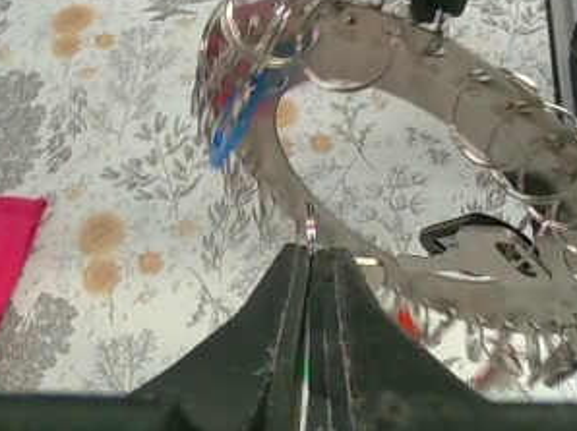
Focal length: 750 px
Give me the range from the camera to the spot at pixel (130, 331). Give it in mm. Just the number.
563
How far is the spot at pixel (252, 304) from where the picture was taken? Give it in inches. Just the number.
4.4
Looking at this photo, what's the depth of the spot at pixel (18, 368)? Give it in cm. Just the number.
55.8
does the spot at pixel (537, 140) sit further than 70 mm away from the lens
Yes
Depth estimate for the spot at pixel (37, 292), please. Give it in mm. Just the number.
592
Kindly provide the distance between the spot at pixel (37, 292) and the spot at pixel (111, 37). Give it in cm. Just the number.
28.9
